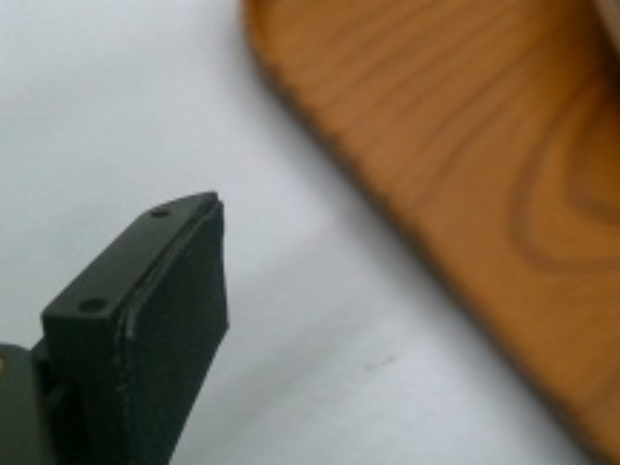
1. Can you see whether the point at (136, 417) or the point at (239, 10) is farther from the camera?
point at (239, 10)
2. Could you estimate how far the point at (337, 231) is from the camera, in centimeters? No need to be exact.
17
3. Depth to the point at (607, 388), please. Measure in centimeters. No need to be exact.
16
